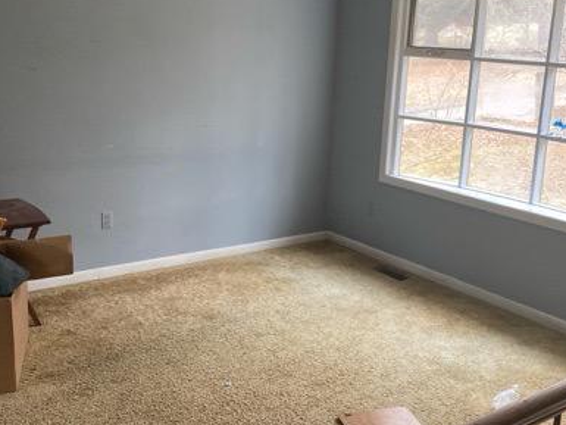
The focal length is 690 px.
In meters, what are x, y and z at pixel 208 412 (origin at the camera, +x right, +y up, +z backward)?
(-0.32, -0.86, -3.02)

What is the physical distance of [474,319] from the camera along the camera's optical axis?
4.13 m

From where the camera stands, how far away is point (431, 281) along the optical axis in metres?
4.75

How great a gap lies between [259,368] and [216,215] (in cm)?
177

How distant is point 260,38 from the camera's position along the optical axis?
4.89 meters

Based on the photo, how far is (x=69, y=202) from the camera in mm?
4325

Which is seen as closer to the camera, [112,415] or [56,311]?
[112,415]

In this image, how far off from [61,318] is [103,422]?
1129mm

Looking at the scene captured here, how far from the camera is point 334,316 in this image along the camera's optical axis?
409 centimetres

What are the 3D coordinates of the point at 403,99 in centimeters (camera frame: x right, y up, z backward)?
(86, 81, -494)

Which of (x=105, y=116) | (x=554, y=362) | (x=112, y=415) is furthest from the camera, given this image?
(x=105, y=116)

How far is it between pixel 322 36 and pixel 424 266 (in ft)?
6.17

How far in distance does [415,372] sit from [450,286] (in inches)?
51.4

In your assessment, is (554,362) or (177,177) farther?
(177,177)

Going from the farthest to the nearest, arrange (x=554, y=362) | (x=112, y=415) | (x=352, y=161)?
(x=352, y=161), (x=554, y=362), (x=112, y=415)

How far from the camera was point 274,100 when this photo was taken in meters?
5.08

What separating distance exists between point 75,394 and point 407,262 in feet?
8.62

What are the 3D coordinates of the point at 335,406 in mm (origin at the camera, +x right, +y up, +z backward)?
(238, -868, -3116)

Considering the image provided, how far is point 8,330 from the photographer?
3.00 m

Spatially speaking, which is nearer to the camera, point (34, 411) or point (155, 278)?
point (34, 411)

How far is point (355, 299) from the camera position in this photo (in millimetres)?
4382

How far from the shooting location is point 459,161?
4625 millimetres

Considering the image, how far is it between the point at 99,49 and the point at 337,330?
7.22 ft
